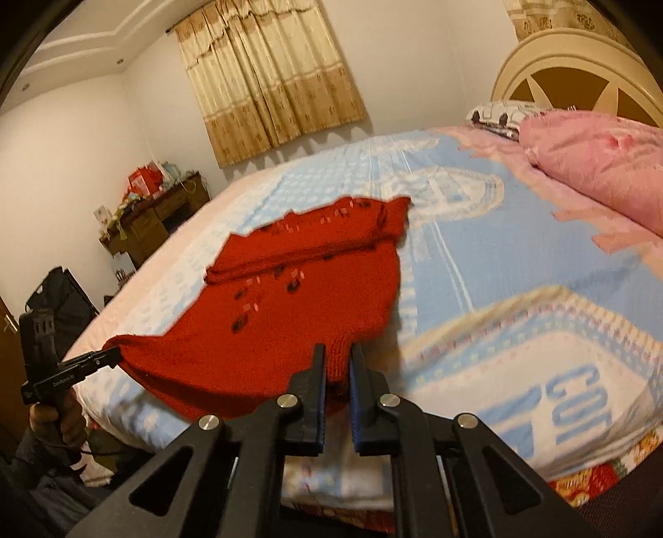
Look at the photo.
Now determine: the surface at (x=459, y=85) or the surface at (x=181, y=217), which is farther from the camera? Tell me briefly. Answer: The surface at (x=181, y=217), I'd say.
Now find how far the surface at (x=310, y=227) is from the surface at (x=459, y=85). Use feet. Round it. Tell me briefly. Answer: Looks like 7 ft.
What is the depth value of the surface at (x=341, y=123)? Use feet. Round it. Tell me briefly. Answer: 6 ft.
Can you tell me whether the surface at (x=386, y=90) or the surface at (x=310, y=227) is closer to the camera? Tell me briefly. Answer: It's the surface at (x=310, y=227).
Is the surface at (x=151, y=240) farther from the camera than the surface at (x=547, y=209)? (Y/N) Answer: Y
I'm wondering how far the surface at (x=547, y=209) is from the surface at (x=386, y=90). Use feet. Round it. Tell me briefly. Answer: Just about 7 ft.
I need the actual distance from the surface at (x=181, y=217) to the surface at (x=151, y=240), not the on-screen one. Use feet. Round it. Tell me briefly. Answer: About 2 ft apart.
